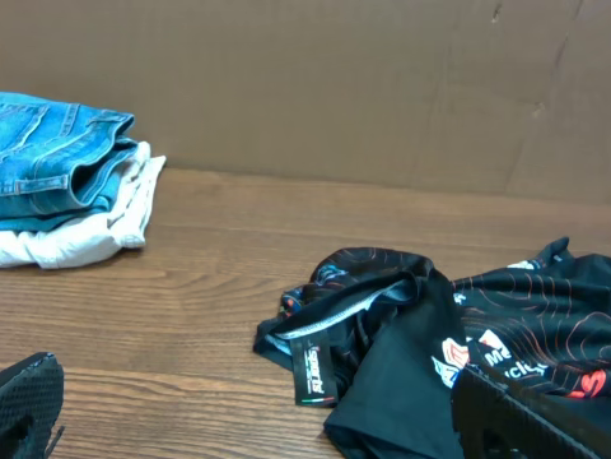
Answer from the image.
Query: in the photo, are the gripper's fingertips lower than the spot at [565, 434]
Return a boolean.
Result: false
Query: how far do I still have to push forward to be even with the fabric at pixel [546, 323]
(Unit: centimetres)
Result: 21 cm
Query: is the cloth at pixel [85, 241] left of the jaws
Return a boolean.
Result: true
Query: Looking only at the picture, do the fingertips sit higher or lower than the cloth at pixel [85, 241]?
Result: lower
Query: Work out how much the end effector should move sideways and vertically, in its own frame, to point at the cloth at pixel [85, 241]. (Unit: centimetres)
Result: 16 cm to the left, 10 cm down
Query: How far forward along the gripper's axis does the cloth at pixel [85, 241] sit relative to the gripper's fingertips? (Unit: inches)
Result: 10 in
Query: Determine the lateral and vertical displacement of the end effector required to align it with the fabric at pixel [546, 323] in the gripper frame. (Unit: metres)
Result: 0.24 m to the right, 0.15 m down
